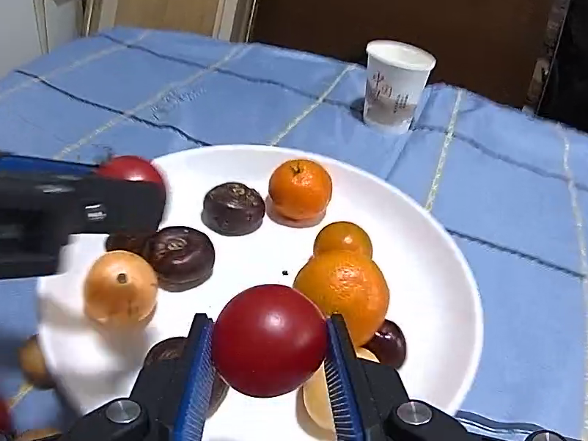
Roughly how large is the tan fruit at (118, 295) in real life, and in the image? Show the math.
True size ≈ 4.4 cm
Endpoints: (114, 330), (125, 250)
Apparent size = √((125 - 114)² + (330 - 250)²) = 81 px
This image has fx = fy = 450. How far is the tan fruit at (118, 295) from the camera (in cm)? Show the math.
Depth = focal length · true size / apparent size = 450 · 4.4 / 81 = 24.4 cm
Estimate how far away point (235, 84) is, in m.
0.532
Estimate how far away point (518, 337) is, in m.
0.266
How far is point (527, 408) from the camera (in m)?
0.223
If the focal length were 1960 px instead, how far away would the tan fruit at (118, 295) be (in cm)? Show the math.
Depth = focal length · true size / apparent size = 1960 · 4.4 / 81 = 106.5 cm
